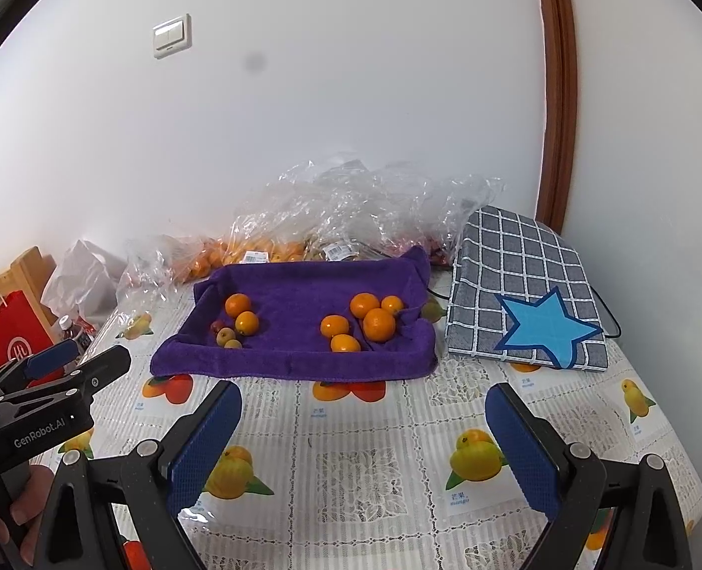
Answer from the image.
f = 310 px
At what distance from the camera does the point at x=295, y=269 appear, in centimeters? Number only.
51.3
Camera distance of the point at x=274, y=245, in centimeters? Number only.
56.4
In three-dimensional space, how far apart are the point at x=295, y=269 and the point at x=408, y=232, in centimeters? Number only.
20.1
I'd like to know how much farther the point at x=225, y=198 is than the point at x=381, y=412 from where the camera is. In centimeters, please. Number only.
30.2
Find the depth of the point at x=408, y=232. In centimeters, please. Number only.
51.2
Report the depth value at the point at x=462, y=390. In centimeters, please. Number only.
31.6
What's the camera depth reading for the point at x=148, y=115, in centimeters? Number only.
49.0
